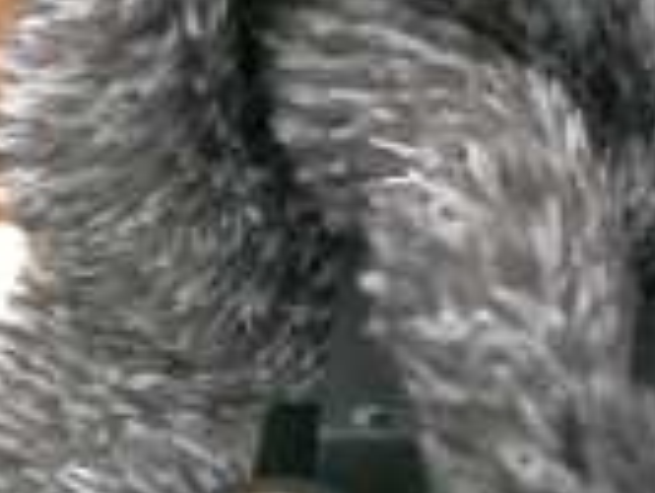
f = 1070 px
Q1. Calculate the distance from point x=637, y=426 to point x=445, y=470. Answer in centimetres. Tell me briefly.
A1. Straight-line distance, point x=637, y=426 to point x=445, y=470: 1.4 cm.

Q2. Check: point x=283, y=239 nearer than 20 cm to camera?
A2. Yes.

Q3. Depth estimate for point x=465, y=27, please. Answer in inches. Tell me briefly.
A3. The distance between the lens and point x=465, y=27 is 3.5 in.

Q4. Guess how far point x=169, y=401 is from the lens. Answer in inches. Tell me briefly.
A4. Measured from the camera, point x=169, y=401 is 4.3 in away.

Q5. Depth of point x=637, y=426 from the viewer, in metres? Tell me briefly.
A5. In this image, the depth of point x=637, y=426 is roughly 0.074 m.

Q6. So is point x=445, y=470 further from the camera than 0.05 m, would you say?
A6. Yes.

